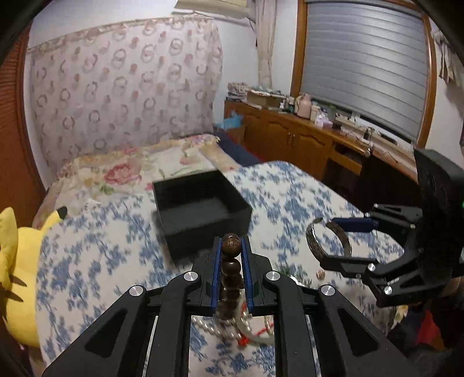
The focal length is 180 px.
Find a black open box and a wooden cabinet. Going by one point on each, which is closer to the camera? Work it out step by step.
Black open box: at (200, 209), depth: about 33.0 cm
Wooden cabinet: at (304, 142), depth: about 136.2 cm
Depths: 33.0 < 136.2
Closer to the camera: black open box
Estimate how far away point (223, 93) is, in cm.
204.5
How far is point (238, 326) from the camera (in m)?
0.16
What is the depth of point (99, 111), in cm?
133.2
